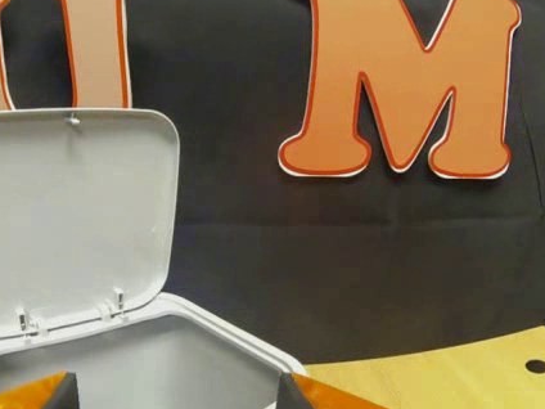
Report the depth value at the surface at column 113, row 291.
35.7 cm.
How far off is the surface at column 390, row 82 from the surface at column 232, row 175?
24.5 cm.
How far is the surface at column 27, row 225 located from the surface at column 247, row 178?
28.7 cm.
